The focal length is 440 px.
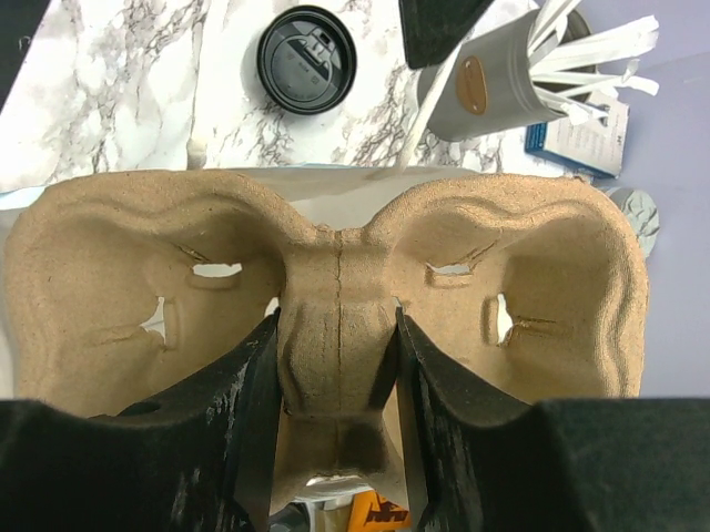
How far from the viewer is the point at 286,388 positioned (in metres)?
0.124

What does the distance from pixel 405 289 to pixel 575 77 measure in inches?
15.62

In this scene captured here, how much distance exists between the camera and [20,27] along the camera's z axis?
1.075 feet

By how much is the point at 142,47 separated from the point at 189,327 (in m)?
0.319

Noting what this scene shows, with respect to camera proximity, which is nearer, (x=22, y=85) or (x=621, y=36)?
(x=22, y=85)

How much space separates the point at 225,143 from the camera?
1.338ft

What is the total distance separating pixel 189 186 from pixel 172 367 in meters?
0.073

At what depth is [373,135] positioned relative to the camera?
488mm

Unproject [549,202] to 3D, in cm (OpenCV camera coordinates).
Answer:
(6.0, -2.1, 13.5)

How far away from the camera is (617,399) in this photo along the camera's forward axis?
0.111 feet

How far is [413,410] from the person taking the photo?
9.0 cm

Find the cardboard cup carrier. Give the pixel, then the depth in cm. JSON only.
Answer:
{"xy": [534, 288], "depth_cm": 16.6}

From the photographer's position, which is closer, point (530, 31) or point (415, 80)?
point (530, 31)

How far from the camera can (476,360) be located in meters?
0.177

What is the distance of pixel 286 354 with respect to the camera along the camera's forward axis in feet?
0.403

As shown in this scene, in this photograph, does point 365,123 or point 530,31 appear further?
point 365,123

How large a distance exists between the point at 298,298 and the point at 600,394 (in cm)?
10.9

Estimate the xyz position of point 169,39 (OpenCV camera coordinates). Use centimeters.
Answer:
(-16.5, -20.0, 37.6)
